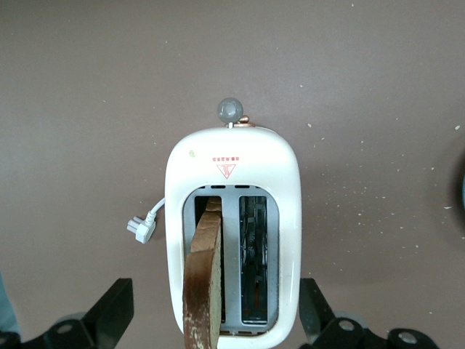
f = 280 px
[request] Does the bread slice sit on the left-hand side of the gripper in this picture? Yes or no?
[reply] yes
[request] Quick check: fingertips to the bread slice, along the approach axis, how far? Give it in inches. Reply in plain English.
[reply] 1.5 in ahead.
